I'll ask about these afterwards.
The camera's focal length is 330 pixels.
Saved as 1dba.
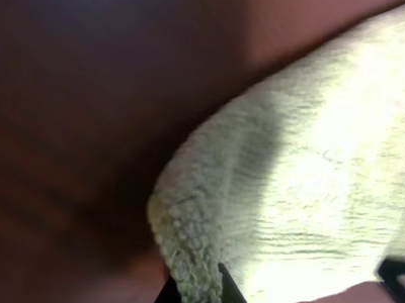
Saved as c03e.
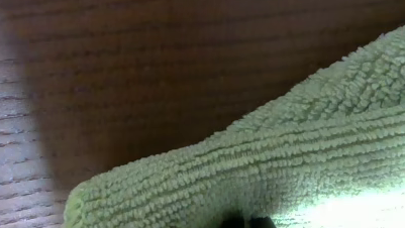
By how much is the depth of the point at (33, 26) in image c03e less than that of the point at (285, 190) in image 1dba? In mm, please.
70 mm
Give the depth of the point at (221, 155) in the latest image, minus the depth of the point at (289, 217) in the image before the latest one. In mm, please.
-76 mm
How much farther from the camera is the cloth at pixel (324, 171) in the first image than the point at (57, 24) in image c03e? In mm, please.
87 mm
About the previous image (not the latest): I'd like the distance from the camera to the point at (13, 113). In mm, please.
72 mm
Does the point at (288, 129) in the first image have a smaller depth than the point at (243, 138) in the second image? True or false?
false
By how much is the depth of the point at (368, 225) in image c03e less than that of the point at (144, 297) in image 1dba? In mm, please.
23 mm
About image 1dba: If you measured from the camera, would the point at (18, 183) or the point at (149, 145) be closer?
the point at (18, 183)
